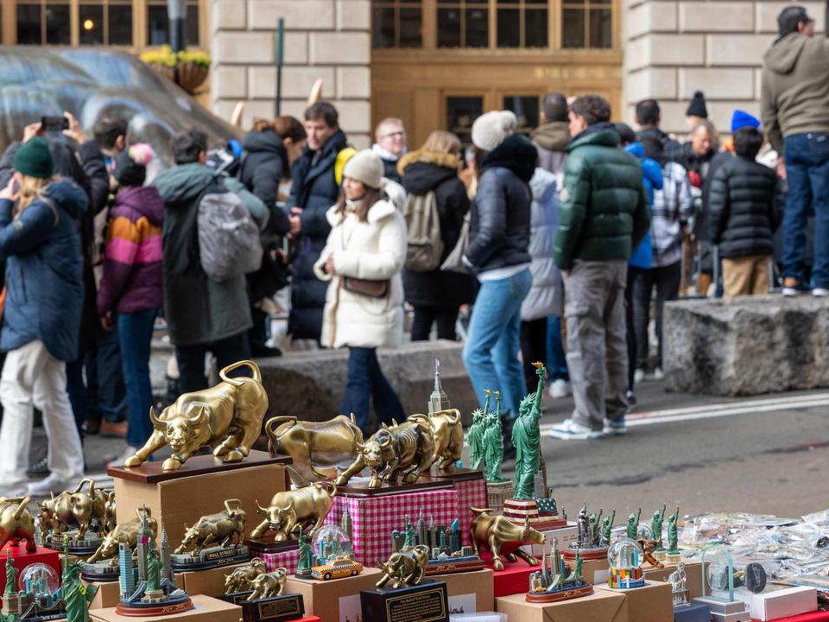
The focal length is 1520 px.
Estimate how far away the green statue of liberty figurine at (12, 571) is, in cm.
345.3
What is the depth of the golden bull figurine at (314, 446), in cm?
407.4
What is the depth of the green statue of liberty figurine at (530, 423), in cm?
435.2
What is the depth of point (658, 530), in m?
4.11
